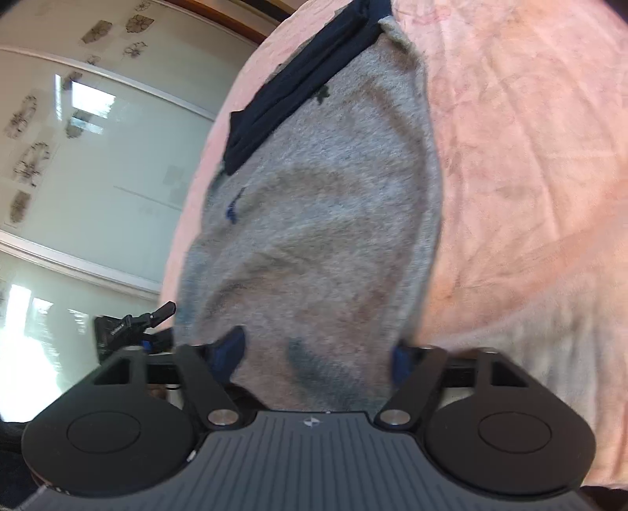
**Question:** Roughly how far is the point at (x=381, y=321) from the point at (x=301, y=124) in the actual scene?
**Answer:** 0.252 m.

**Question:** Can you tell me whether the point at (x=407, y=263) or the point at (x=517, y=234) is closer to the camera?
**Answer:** The point at (x=517, y=234).

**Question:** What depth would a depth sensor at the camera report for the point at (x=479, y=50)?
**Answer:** 0.136 m.

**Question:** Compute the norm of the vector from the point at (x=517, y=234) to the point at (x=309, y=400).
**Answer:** 0.150 m.

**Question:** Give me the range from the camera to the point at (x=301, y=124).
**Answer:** 0.308 m.

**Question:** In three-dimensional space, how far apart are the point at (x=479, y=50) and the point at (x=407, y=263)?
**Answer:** 0.161 m.

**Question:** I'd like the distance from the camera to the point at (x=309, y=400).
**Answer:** 0.172 m.

